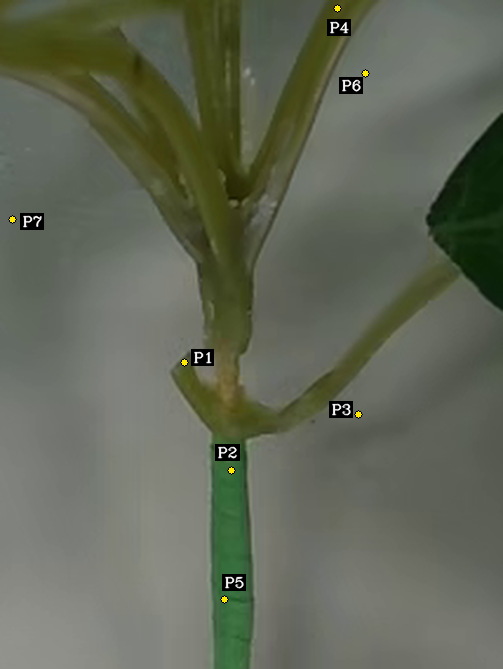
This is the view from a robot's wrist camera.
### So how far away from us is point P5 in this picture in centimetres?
10.8 cm

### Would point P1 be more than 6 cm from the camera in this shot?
yes

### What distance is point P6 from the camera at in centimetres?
9.8 cm

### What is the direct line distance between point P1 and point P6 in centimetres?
3.6 cm

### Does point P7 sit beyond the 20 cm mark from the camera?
no

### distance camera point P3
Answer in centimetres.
10.6 cm

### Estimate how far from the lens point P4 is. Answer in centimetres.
9.9 cm

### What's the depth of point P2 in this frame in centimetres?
10.5 cm

